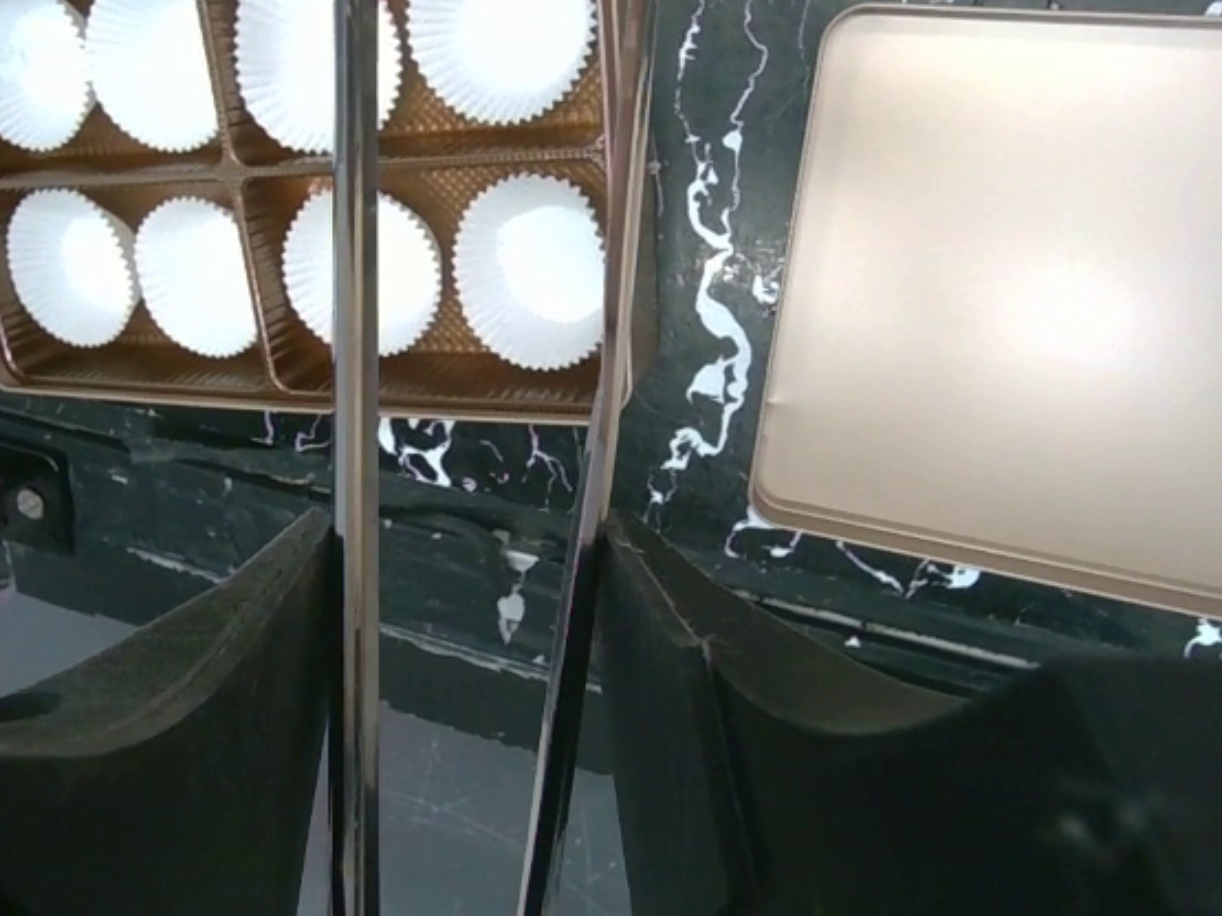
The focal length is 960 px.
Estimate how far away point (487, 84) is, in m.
0.35
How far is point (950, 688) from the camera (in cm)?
40.8
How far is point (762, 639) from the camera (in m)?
0.09
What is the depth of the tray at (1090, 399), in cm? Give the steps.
True size ≈ 20.8 cm
Edges: (1080, 586), (1100, 16)
Size in pixels = √((1100 - 1080)² + (586 - 16)²) = 570 px
Distance = focal length · true size / size in pixels = 960 · 20.8 / 570 = 35.0 cm
